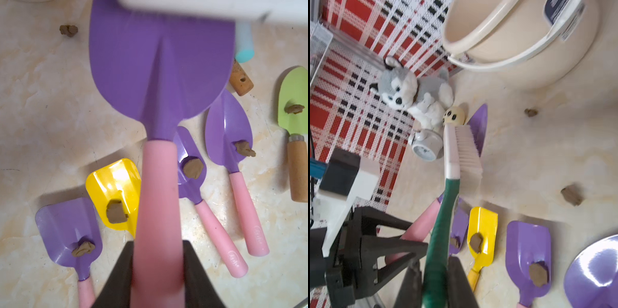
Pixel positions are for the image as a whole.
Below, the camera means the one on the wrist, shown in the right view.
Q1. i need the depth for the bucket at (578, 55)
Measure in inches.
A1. 14.0 in or so.

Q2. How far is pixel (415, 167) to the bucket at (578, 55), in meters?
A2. About 0.511 m.

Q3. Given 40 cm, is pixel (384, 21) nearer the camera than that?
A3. No.

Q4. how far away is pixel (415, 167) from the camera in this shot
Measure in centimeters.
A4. I'd say 67.7 cm.

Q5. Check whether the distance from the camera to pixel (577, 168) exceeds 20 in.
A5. No.

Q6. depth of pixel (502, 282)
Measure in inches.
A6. Its depth is about 12.8 in.

